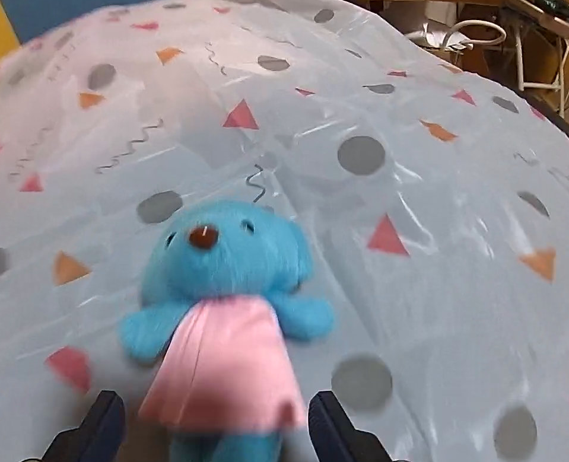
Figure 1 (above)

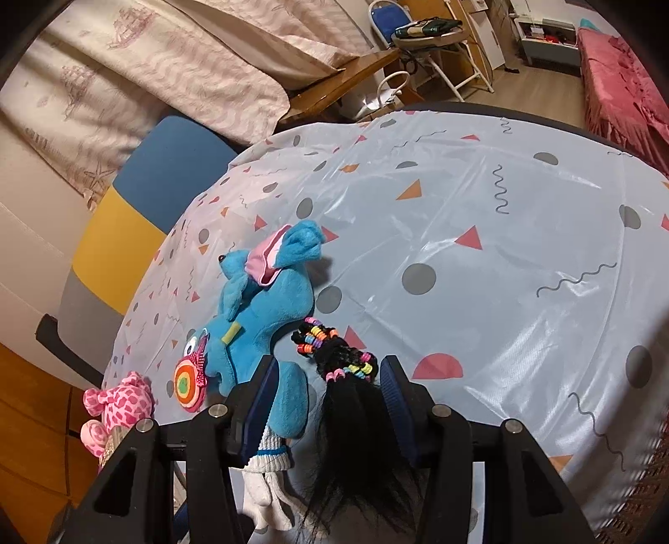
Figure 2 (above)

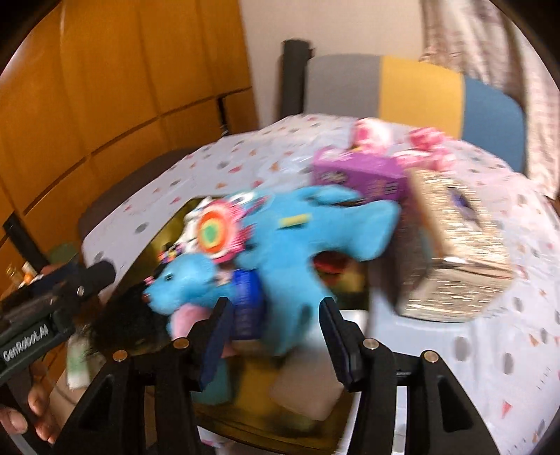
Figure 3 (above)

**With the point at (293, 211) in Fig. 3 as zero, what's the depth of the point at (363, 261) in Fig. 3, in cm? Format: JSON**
{"answer_cm": 6.6}

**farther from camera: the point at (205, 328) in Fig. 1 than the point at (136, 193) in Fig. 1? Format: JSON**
{"answer": false}

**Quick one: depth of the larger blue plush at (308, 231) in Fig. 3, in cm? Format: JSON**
{"answer_cm": 19.0}

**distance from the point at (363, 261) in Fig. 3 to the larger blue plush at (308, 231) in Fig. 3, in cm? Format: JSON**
{"answer_cm": 11.1}

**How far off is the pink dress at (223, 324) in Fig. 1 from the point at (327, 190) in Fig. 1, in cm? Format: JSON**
{"answer_cm": 12.0}

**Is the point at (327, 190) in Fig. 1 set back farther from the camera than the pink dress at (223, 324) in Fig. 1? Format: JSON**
{"answer": true}

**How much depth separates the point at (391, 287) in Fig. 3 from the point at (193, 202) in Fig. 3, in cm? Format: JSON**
{"answer_cm": 10.9}

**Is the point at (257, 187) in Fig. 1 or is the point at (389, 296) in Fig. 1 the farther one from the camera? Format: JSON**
{"answer": "point at (257, 187) in Fig. 1"}

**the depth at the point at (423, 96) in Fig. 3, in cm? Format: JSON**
{"answer_cm": 55.9}

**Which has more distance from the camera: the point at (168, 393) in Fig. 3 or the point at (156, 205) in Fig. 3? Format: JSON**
{"answer": "point at (156, 205) in Fig. 3"}

